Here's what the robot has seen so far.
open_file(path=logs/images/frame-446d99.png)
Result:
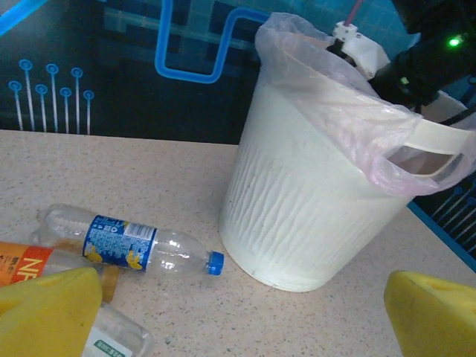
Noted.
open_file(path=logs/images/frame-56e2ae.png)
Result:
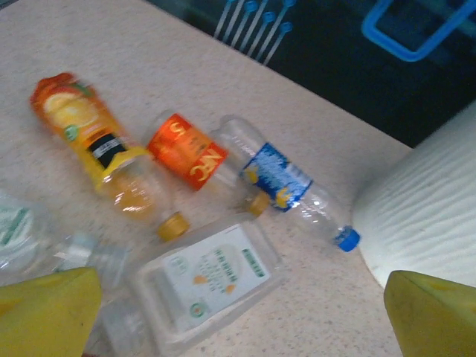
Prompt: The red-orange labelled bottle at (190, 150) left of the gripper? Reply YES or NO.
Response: YES

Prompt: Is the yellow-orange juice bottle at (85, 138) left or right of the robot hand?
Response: left

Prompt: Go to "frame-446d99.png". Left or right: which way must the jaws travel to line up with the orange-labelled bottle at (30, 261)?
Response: left

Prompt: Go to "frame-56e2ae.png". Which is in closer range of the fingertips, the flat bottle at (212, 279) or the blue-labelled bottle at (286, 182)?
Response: flat bottle

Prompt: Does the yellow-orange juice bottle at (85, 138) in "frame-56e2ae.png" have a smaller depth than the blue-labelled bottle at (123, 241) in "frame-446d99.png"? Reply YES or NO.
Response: YES

